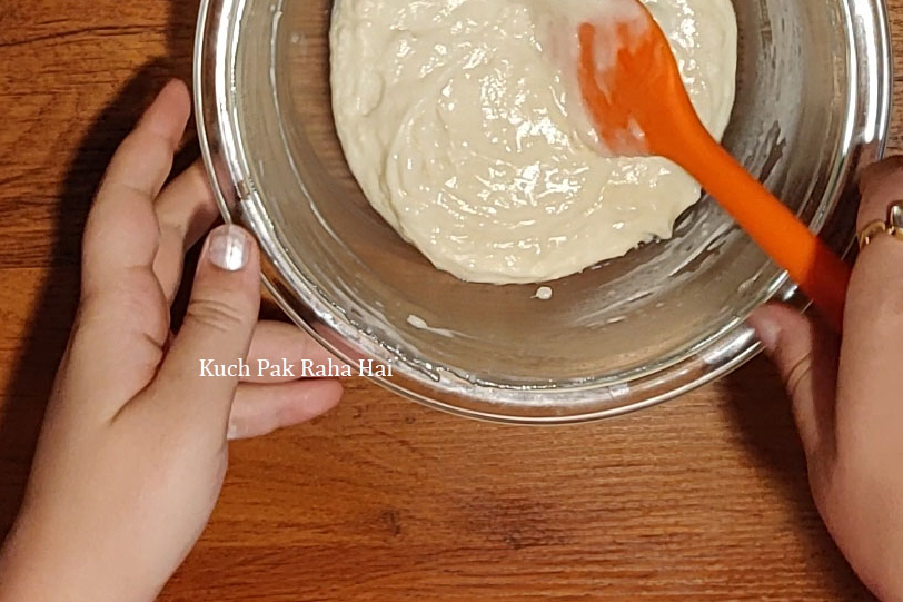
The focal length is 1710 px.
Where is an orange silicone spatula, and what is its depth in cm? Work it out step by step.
Pixel: (678, 132)
Opposite edges: (581, 25), (841, 324)
Size in the image = √((841 - 581)² + (324 - 25)²) = 396 px
Physical size ≈ 11.8 cm
Distance from the camera = focal length × physical size / size in the image = 1710 × 11.8 / 396 = 51.0 cm
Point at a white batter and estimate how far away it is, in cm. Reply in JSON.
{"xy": [489, 51], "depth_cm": 53.7}
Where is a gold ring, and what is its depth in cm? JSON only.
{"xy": [902, 225], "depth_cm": 47.4}
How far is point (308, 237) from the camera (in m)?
0.532
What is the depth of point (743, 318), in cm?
50.9
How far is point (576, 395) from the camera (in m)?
0.512
